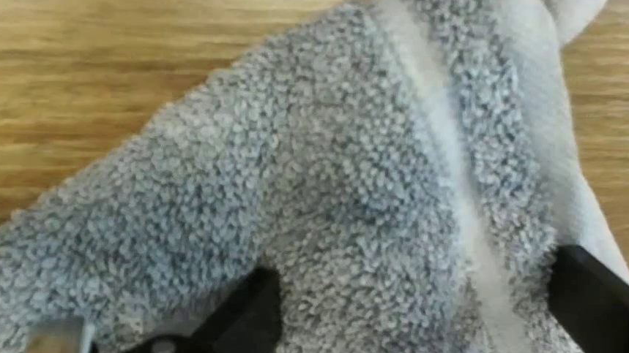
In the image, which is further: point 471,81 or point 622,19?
point 622,19

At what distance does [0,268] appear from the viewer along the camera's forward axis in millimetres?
125

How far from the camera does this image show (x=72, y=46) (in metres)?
0.132

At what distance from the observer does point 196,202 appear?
0.429 feet

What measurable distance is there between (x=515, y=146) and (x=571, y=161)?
16mm

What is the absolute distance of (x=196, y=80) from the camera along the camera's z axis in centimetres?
14.0

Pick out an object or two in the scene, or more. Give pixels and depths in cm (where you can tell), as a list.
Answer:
- grey terry towel (348, 179): 13.4 cm
- pale woven band (453, 154)

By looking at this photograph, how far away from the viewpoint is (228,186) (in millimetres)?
132

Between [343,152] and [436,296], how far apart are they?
4.7cm

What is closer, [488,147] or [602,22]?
[488,147]

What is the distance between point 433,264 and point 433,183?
2.2cm

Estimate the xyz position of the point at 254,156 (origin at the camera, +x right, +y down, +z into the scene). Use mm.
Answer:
(-15, -5, 133)

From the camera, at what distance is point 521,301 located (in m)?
0.146

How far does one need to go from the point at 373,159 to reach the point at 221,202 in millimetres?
39

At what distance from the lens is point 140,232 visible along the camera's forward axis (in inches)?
5.09

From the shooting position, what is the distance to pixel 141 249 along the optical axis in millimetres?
131

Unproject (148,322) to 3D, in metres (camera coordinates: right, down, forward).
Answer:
(-0.043, 0.038, 0.136)
